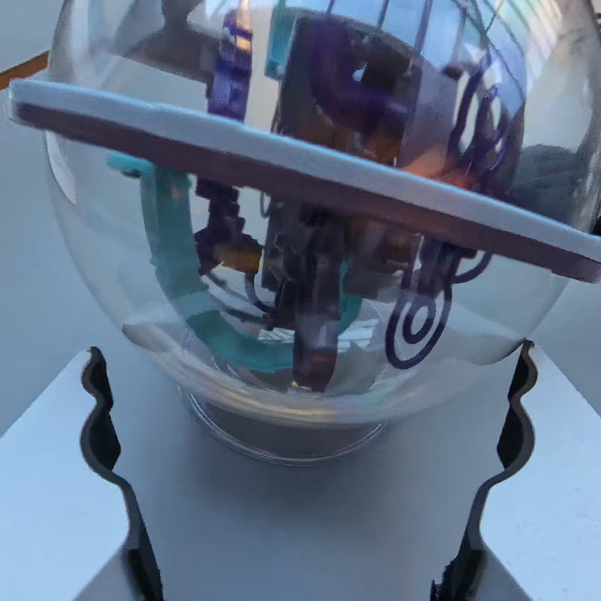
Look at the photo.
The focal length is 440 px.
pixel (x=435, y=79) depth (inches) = 4
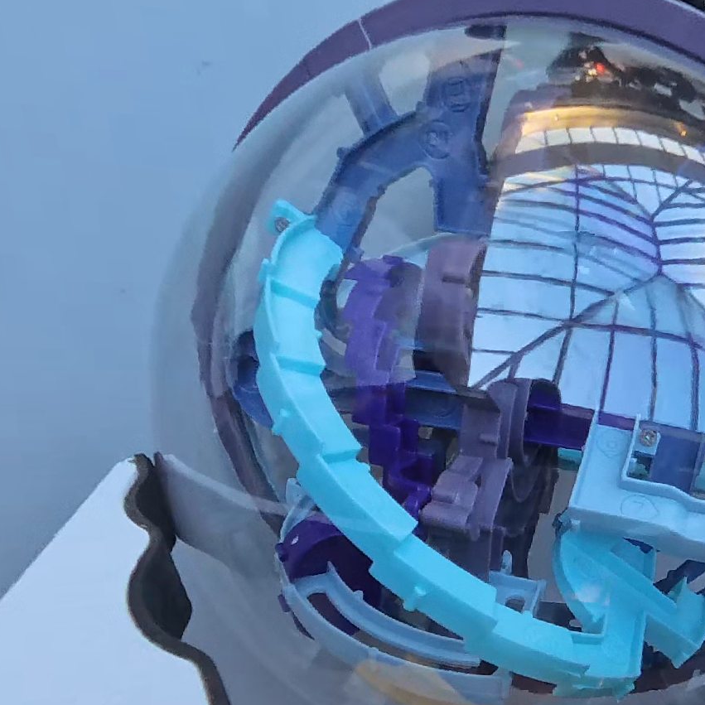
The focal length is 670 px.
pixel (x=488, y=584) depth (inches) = 4
